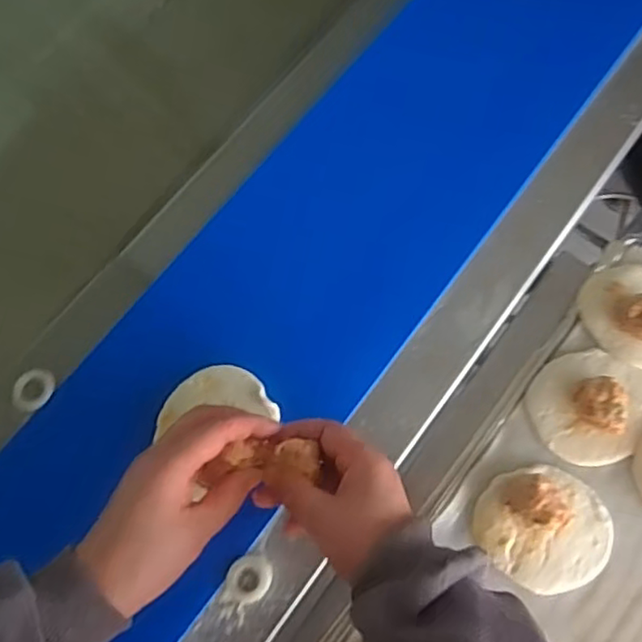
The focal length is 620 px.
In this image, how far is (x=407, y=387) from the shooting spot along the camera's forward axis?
0.495m

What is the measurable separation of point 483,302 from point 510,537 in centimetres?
18.3

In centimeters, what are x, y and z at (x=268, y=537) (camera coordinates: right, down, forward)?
(-3.5, 16.0, 49.3)

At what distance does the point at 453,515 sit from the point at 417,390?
3.92 inches

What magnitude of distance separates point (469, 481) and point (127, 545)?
25.0cm

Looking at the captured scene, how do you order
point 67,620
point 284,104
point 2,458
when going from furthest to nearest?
1. point 284,104
2. point 2,458
3. point 67,620

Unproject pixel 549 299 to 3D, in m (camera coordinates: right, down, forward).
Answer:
(0.212, -0.020, 0.545)

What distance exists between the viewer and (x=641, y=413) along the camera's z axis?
18.59 inches

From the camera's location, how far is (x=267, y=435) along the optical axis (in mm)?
436

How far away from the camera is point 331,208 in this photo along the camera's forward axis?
0.549 m

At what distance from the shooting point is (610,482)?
0.472 metres

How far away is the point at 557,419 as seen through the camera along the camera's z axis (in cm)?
48.3

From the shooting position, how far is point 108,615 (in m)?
0.380

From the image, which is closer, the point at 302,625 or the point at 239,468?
the point at 239,468

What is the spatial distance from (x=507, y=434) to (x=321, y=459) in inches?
6.43

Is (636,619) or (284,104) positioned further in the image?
(284,104)

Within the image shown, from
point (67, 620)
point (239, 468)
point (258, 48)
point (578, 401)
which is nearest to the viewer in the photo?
point (67, 620)

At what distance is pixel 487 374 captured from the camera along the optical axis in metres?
0.549

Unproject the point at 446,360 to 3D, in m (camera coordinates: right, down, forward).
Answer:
(0.104, 0.031, 0.497)

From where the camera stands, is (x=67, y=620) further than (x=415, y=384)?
No

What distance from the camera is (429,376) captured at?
1.630ft

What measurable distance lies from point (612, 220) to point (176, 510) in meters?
1.108

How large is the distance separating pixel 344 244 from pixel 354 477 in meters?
0.225
